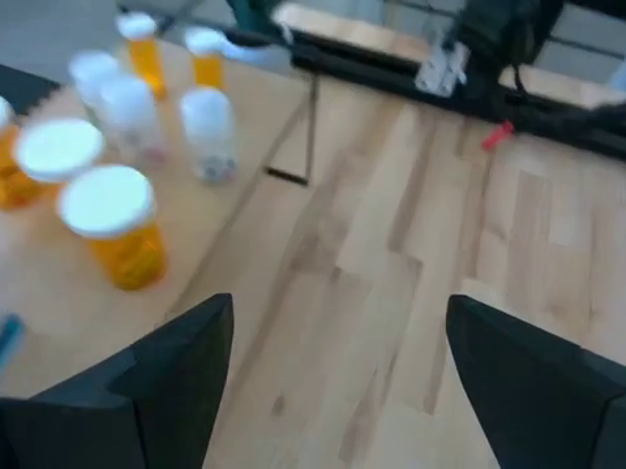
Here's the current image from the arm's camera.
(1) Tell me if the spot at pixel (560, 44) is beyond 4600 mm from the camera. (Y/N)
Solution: N
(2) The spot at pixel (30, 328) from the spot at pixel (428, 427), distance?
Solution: 309 mm
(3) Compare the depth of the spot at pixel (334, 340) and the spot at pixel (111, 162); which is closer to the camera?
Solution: the spot at pixel (111, 162)
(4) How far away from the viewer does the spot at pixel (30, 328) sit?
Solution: 235 mm
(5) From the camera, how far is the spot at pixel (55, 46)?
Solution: 2047 mm
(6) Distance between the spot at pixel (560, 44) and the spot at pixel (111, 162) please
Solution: 2684 mm
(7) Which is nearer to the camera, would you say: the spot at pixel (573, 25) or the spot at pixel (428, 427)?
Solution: the spot at pixel (428, 427)
